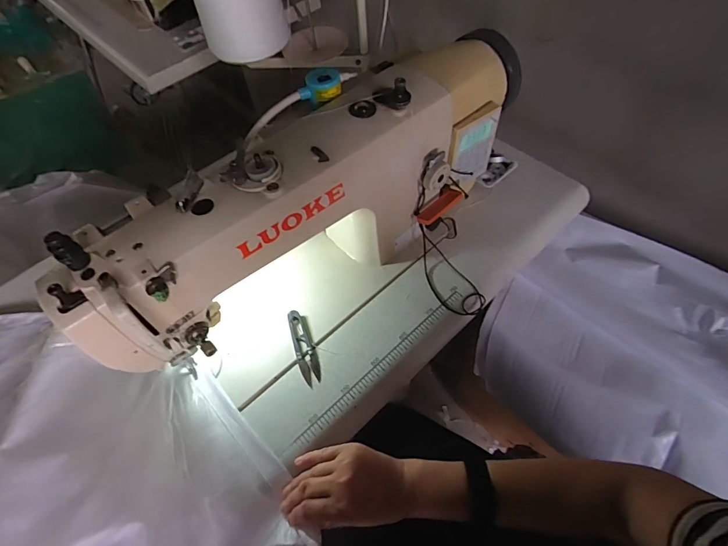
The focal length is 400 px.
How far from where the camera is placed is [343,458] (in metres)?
0.408

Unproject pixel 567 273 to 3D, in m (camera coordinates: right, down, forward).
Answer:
(0.413, 0.001, 0.812)

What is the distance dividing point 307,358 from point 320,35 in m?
0.631

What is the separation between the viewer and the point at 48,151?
6.855ft

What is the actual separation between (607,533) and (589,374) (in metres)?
0.333

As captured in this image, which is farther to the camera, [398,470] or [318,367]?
[318,367]

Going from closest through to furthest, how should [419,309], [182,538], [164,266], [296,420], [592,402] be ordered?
[164,266] → [182,538] → [296,420] → [419,309] → [592,402]

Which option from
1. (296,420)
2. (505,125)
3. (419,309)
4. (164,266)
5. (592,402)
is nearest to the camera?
(164,266)

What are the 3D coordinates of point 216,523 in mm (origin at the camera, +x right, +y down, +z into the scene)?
(-152, 257, 410)

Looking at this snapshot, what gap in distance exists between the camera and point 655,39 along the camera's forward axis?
0.676m

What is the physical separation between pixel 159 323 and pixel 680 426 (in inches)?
30.31

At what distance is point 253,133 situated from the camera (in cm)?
47.6

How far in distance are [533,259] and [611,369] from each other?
23.9cm

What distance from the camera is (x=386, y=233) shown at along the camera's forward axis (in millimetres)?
543

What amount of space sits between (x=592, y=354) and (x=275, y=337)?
56.0cm

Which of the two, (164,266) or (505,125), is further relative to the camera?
(505,125)

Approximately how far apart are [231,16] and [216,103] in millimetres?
1552

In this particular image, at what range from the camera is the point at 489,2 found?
975mm

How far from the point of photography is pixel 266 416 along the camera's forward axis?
0.480 metres

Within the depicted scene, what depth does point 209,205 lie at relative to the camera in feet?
1.212

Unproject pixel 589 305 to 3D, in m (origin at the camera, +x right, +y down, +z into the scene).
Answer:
(0.430, 0.063, 0.761)

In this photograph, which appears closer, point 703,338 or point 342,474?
point 342,474

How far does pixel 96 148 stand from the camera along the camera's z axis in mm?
2207
